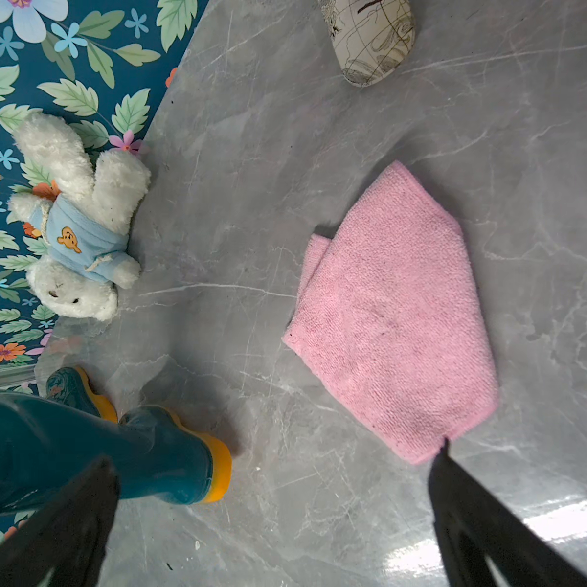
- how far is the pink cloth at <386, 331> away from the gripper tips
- Approx. 186 millimetres
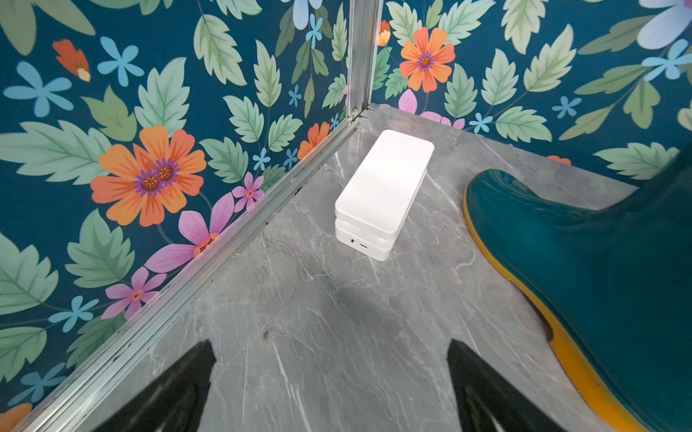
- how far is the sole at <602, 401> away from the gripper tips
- Approx. 229 millimetres
